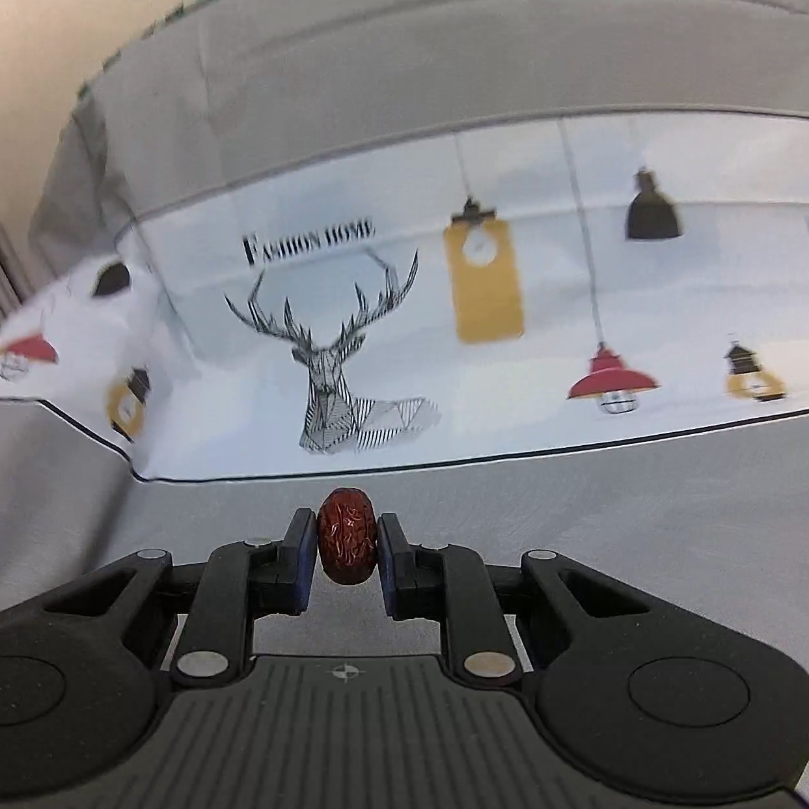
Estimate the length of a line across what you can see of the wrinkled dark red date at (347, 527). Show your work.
True size ≈ 2.9 cm
Endpoints: (347, 487), (347, 585)
Size in pixels = 585 - 487 = 98 px
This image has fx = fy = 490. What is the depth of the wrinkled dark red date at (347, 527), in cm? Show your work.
Distance from the camera = focal length · true size / size in pixels = 490 · 2.9 / 98 = 14.5 cm
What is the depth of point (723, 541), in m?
0.233
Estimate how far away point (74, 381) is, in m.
0.391
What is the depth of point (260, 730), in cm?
4.6
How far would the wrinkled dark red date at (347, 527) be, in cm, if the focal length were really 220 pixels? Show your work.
Distance from the camera = focal length · true size / size in pixels = 220 · 2.9 / 98 = 6.5 cm
